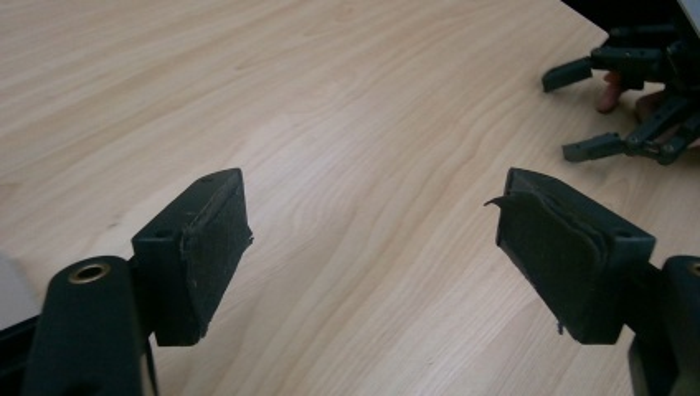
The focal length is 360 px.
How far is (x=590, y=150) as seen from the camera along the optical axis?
11.51 inches

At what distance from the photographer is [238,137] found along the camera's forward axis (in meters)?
0.274

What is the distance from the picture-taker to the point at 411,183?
281mm

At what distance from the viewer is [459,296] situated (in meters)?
0.246

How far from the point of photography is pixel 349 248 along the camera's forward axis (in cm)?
24.9

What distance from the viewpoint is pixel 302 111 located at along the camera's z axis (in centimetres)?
29.5

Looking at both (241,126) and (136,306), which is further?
(241,126)

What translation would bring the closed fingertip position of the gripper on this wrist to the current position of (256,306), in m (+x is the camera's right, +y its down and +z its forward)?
(-0.068, 0.065, 0.111)

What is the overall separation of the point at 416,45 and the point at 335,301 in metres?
0.262

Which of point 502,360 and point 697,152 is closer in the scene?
point 502,360

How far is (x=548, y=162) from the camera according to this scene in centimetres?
31.5

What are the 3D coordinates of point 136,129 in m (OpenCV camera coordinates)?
(-0.158, -0.051, 0.263)

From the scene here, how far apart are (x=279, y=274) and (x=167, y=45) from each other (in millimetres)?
222

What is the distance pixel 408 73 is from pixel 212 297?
30.1cm

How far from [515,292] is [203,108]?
272mm

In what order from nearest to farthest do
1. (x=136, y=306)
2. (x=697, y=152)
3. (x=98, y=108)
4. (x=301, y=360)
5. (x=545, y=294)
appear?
1. (x=136, y=306)
2. (x=545, y=294)
3. (x=301, y=360)
4. (x=98, y=108)
5. (x=697, y=152)

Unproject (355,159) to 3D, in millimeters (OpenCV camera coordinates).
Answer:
(4, -31, 283)

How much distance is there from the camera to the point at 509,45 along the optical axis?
1.248 ft

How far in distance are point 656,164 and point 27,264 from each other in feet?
1.653

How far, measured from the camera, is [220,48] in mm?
310

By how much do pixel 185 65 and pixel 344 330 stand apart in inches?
9.69

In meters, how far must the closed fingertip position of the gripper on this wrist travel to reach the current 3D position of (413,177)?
0.178

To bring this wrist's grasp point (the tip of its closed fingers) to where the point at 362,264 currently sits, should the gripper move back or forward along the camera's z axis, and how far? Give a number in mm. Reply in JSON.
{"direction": "forward", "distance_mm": 134}

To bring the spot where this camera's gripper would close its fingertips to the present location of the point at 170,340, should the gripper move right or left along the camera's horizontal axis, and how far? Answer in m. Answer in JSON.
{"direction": "left", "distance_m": 0.048}

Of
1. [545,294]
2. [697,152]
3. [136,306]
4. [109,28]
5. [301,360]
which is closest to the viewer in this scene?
[136,306]

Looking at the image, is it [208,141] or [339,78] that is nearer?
[208,141]

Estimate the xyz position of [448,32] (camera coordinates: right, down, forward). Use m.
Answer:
(0.102, -0.174, 0.373)
